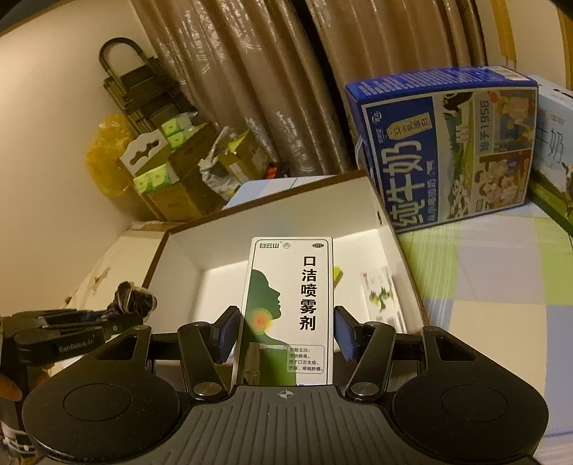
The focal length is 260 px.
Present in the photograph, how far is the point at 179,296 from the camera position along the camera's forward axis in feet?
1.393

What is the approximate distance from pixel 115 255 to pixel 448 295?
163.8 centimetres

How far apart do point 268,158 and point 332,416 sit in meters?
1.263

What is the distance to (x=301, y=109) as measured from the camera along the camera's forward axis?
1.362 metres

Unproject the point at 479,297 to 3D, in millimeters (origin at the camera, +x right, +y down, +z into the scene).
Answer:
(253, 66, 279)

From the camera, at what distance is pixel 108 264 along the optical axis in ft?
4.412

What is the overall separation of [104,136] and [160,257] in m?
1.309

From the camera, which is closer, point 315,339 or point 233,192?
point 315,339

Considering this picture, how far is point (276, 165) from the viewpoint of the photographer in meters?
1.231

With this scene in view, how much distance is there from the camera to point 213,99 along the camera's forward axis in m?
1.548

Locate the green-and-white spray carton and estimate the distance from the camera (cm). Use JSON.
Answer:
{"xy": [288, 307], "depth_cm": 13.8}

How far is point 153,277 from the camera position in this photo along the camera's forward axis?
375 mm

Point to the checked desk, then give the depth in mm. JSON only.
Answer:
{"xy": [501, 286], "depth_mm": 272}

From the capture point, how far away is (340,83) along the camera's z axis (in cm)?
115.6

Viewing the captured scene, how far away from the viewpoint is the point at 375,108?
263 millimetres

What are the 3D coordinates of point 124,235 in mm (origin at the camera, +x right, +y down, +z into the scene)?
(-1054, -80, 1515)

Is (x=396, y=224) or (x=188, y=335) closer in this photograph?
(x=188, y=335)

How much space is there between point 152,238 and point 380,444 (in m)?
1.475

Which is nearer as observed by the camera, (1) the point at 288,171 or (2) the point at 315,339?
(2) the point at 315,339
